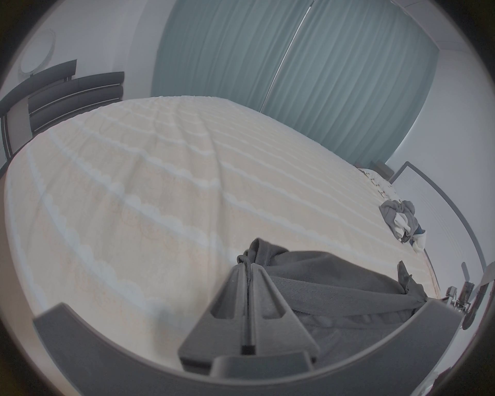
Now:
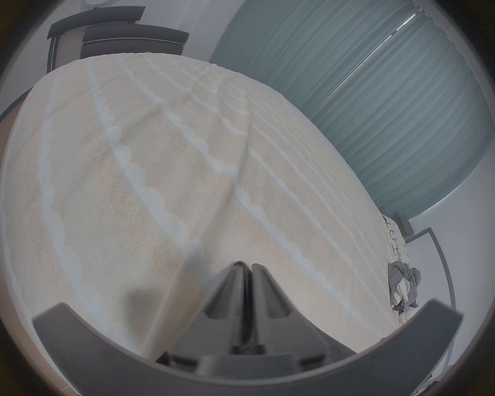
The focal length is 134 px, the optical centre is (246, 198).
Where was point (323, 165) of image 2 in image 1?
[285, 149]
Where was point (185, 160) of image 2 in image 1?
[180, 188]
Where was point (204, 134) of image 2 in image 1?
[183, 164]
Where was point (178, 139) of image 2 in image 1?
[167, 175]
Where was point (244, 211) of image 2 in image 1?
[235, 207]
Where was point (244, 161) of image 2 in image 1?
[220, 173]
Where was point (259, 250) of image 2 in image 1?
[256, 228]
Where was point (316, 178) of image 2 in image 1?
[282, 162]
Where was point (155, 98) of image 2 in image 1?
[131, 149]
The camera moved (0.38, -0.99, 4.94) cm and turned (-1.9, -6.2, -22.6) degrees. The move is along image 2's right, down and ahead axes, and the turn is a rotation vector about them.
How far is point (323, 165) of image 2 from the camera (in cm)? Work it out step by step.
Match in image 1: (285, 149)
Lens distortion: too large to triangulate
Estimated depth: about 38.2 cm
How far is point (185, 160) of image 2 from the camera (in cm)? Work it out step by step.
Match in image 1: (180, 188)
Lens distortion: too large to triangulate
Estimated depth: about 12.4 cm
